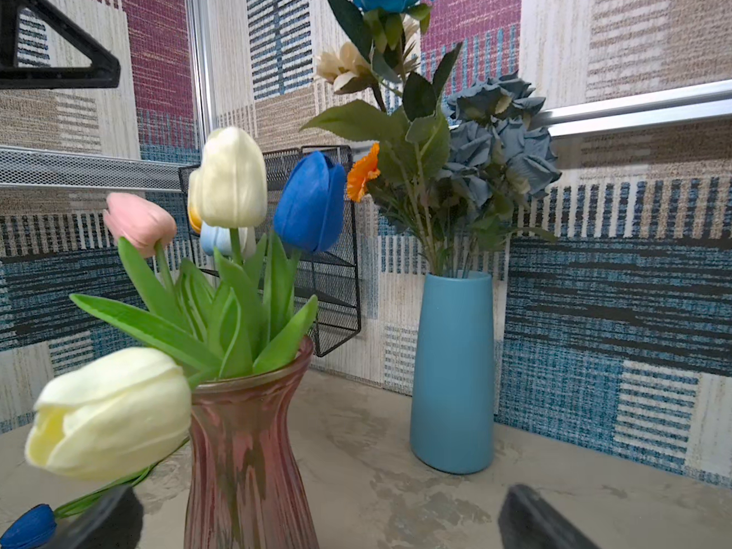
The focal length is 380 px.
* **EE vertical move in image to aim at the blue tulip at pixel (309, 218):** Up
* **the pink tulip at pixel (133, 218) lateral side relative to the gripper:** Left
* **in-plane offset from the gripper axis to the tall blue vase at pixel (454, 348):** 15.2 centimetres right; 14.7 centimetres down
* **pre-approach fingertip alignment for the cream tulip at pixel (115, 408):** 5.4 centimetres left; 1.6 centimetres up
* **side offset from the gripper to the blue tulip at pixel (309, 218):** 0.3 centimetres left
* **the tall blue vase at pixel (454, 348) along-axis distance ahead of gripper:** 28.3 centimetres
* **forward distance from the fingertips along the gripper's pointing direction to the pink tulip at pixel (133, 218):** 16.2 centimetres
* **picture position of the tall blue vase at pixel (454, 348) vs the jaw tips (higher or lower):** Higher
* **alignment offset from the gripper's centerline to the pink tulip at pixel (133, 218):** 10.9 centimetres left; 2.5 centimetres up
